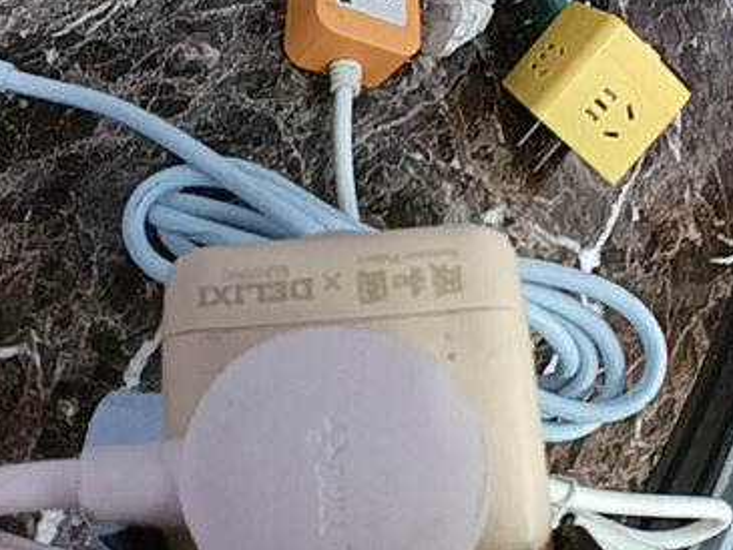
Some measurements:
<question>Find a round pink plug. Give the pixel, then the depth in centimeters. If something is missing from the image, reply "unknown".</question>
<answer>328,472, 7.5 centimetres</answer>
